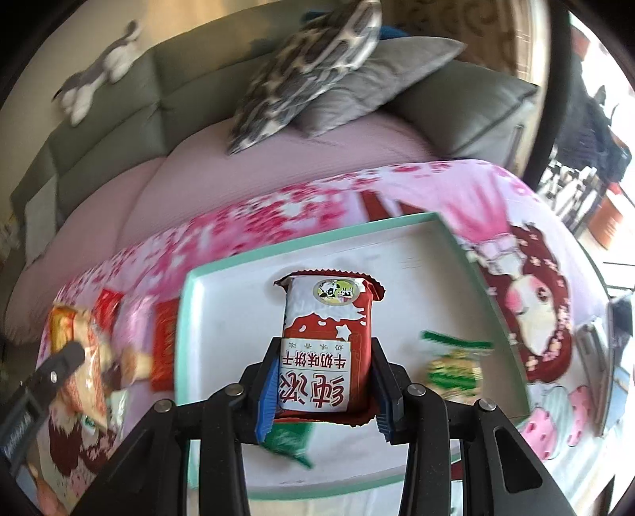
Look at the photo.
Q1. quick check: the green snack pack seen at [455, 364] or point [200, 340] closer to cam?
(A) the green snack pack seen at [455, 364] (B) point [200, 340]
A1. A

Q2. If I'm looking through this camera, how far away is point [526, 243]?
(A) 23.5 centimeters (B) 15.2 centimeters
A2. A

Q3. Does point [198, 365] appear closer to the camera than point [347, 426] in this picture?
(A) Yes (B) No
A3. B

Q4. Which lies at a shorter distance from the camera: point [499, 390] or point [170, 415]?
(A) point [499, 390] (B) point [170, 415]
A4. B

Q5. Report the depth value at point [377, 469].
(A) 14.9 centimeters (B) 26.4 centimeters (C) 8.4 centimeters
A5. A

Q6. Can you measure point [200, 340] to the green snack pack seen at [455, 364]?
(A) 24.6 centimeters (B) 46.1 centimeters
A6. A

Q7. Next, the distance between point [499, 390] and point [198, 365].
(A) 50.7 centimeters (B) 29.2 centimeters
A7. B

